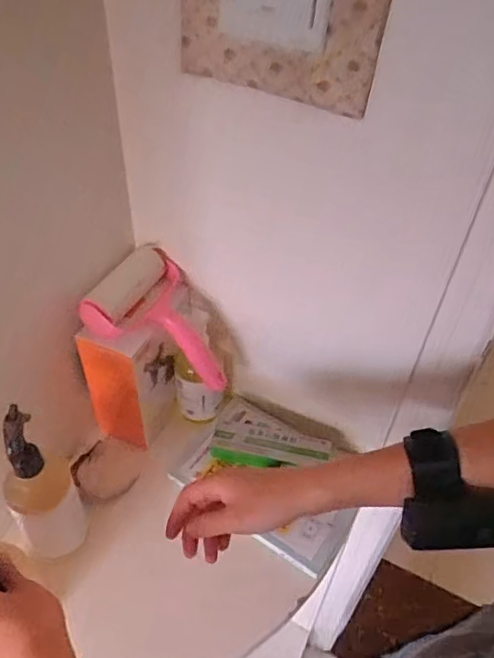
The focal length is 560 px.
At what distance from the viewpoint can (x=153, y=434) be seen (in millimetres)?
674

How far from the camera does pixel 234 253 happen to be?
0.629 meters

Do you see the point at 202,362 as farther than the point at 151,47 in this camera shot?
Yes

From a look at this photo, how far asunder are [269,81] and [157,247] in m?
0.251

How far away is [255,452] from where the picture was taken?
664mm

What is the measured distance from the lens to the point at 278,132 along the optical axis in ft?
1.612

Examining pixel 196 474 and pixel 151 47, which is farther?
pixel 196 474

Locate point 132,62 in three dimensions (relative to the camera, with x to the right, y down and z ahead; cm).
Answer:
(-10.2, -23.8, 50.4)

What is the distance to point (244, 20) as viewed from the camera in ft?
1.397

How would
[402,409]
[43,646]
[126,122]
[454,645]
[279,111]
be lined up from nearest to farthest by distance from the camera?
[43,646] → [454,645] → [279,111] → [126,122] → [402,409]

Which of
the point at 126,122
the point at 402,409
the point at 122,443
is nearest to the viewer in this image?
the point at 126,122

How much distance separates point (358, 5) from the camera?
15.21 inches

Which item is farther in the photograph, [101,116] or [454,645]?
[101,116]

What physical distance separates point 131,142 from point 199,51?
140 mm

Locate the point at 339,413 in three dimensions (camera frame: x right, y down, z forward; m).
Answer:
(0.114, 0.103, 0.681)

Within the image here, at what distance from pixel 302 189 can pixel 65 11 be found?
10.49 inches

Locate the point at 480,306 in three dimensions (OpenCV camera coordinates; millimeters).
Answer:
(207, -20, 499)

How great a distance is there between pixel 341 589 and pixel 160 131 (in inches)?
42.46

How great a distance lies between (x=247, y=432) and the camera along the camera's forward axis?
0.683m

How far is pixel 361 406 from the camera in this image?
0.652 metres

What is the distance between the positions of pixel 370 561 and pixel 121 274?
0.947m

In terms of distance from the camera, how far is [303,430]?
725 mm

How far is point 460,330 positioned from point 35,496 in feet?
1.418
